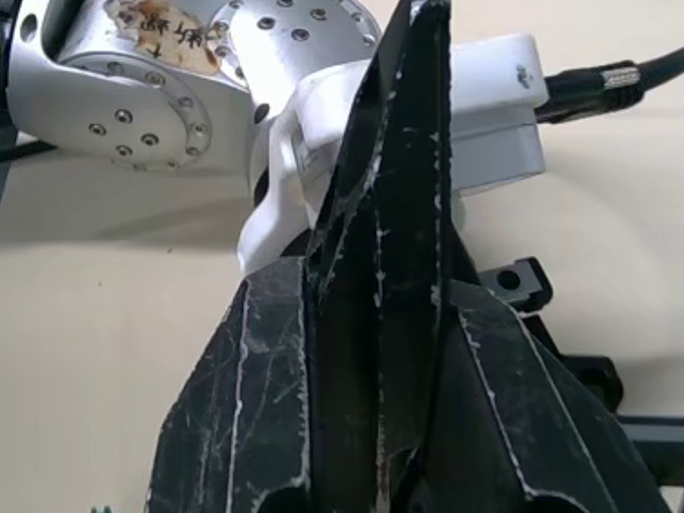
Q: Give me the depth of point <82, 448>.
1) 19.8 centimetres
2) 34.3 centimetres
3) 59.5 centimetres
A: 1
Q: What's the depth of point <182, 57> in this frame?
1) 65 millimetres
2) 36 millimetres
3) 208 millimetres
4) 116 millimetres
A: 3
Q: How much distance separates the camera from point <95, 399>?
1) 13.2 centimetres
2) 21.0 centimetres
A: 2
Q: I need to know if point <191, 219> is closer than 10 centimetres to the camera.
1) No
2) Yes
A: 1
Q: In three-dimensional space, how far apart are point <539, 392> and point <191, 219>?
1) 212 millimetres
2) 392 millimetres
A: 1
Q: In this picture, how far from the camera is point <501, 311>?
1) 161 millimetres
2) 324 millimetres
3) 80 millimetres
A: 3
